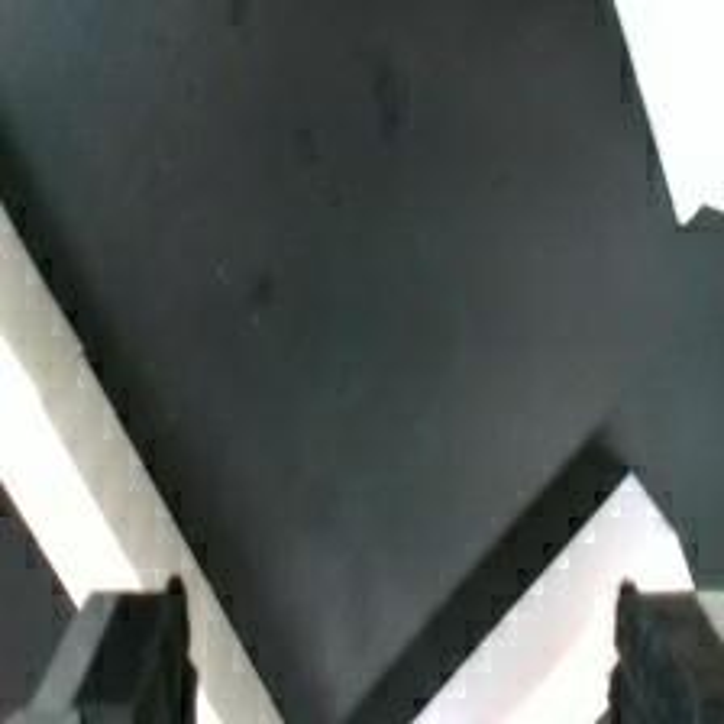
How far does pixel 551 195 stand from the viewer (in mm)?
186

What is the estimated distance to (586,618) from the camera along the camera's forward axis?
18.7cm

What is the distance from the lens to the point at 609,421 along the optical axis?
0.20 meters

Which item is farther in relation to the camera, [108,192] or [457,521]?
[457,521]

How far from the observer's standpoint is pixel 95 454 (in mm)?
176

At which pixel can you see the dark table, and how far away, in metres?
(357,292), 0.189 metres

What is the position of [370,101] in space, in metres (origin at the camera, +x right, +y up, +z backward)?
(0.001, 0.050, -0.178)

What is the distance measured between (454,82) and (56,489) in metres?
0.15

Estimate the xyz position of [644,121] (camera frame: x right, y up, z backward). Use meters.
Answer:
(0.099, 0.047, -0.184)

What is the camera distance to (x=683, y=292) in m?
0.20

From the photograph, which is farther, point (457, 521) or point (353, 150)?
point (457, 521)

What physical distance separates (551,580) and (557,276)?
0.229 ft

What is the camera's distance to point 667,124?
18.0 cm

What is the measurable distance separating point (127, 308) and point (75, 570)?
0.175 ft

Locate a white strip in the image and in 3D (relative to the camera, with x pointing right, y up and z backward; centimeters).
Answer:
(66, 421), at (-9.9, -1.2, -16.9)

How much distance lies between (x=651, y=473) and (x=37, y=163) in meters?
0.24

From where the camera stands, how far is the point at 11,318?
0.535ft

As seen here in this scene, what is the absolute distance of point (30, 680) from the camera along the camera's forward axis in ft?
0.69
